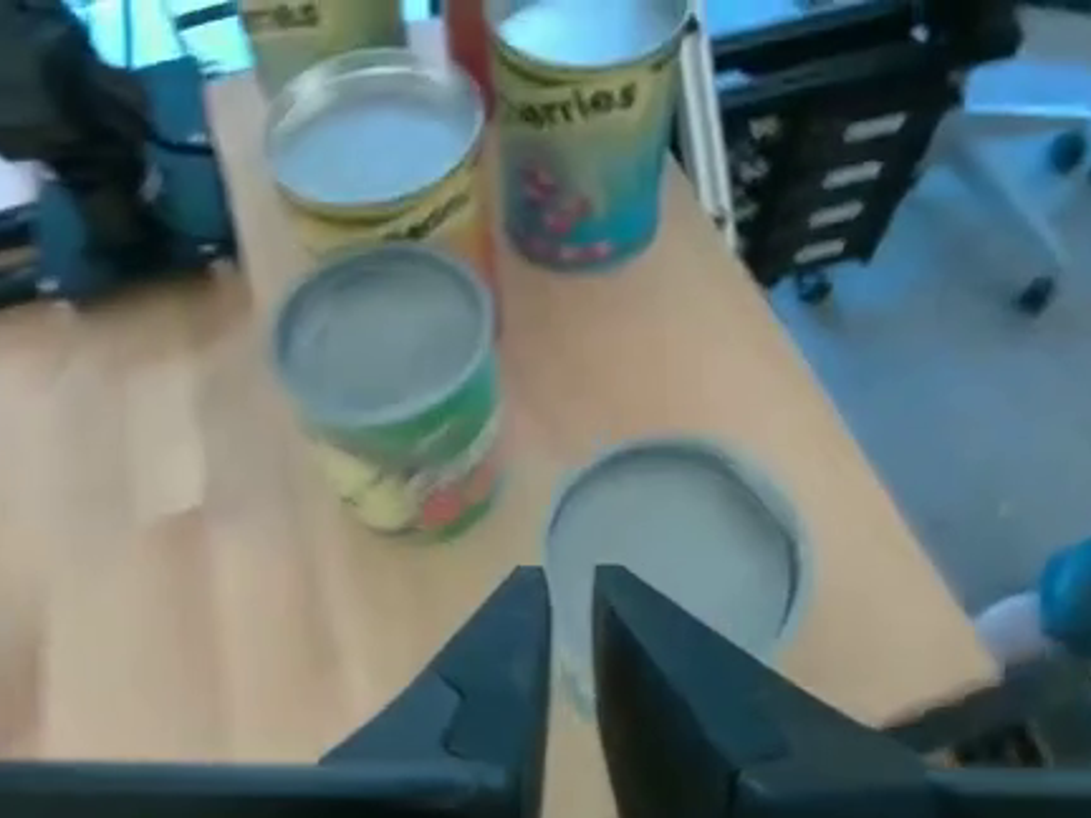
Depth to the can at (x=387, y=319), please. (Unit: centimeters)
I'd say 23.9 cm.

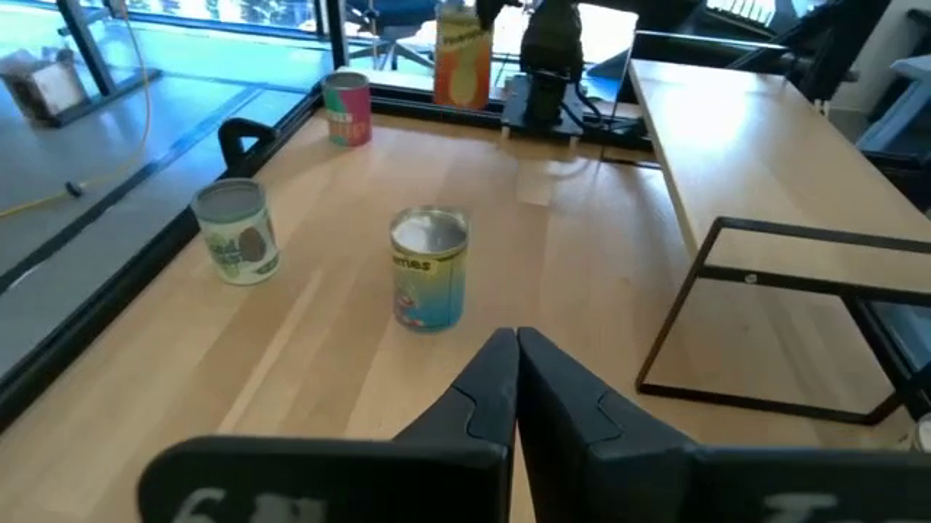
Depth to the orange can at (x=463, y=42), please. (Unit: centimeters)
I'd say 64.1 cm.

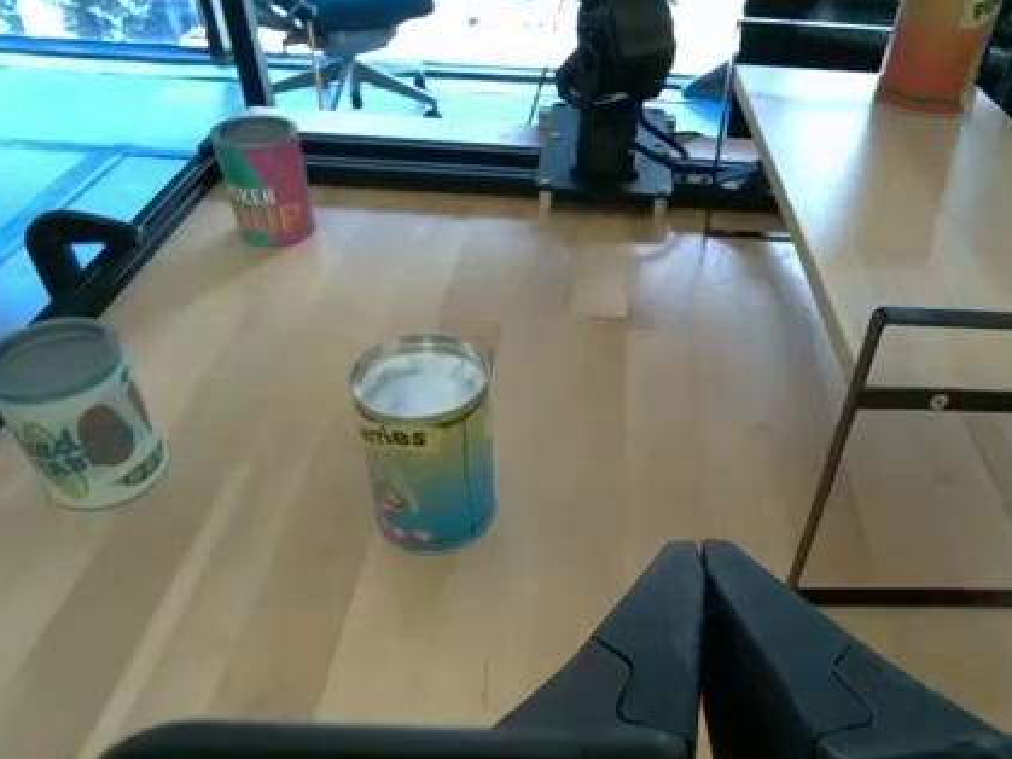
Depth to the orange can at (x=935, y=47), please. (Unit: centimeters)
I'd say 55.9 cm.

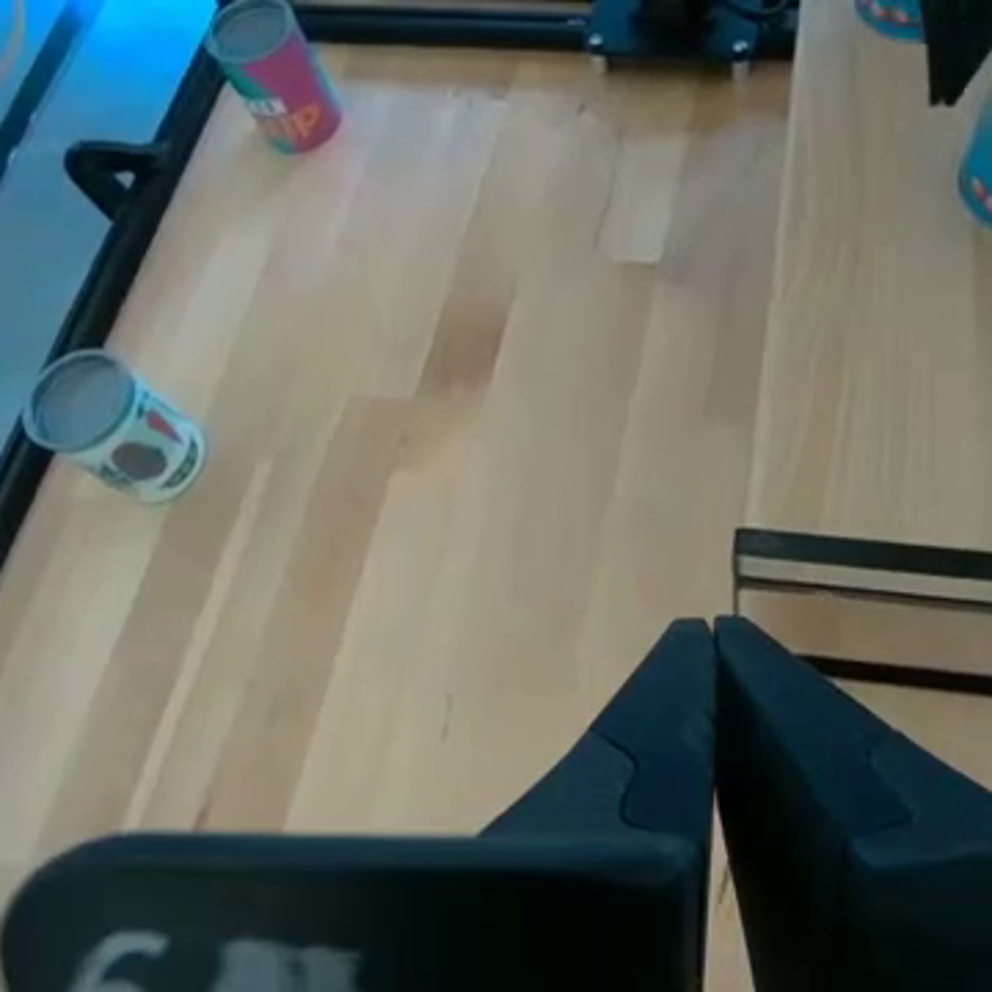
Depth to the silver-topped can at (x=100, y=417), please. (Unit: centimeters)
I'd say 51.2 cm.

